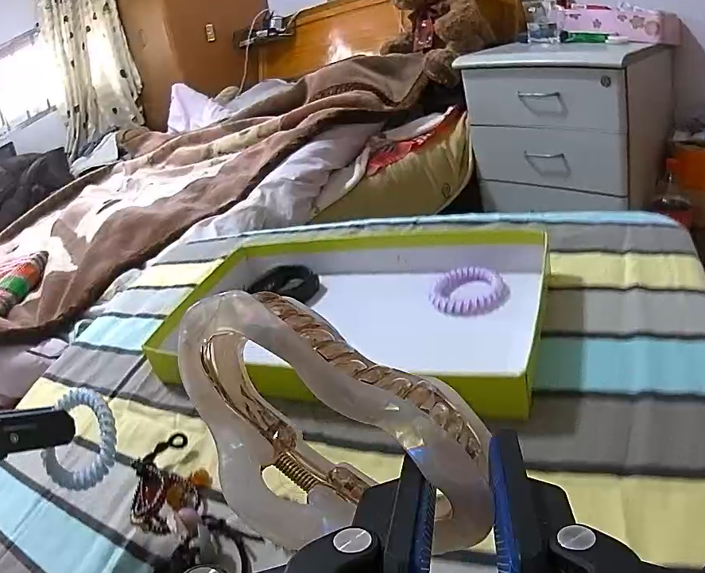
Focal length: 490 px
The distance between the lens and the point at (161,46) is 82.7 in.
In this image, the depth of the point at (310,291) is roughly 15.4 in.
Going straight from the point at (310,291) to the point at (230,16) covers 88.7 in.
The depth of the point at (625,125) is 32.5 in.
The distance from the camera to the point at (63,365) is 17.3 in.
